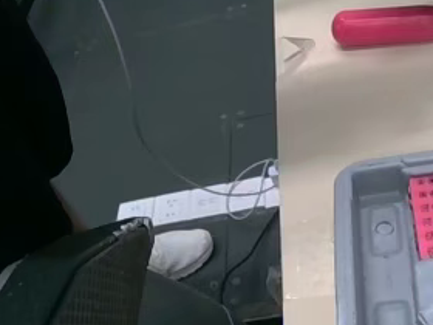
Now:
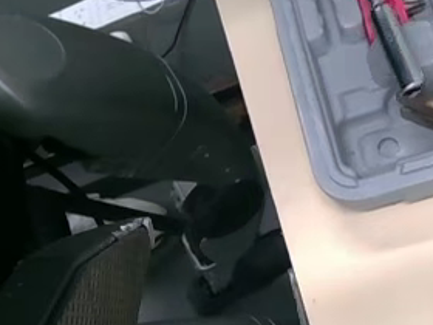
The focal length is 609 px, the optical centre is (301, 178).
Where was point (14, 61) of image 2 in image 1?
hidden
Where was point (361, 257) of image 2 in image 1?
out of view
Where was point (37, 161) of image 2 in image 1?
out of view
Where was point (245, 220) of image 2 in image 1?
out of view
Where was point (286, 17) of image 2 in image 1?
out of view
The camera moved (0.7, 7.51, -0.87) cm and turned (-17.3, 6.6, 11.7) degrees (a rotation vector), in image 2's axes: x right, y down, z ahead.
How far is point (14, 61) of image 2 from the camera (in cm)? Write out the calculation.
In image 1: hidden, so can't triangulate
Depth ~ 37.1 cm
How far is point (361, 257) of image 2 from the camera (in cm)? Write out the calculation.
In image 1: out of view, so can't triangulate
Depth ~ 22.6 cm
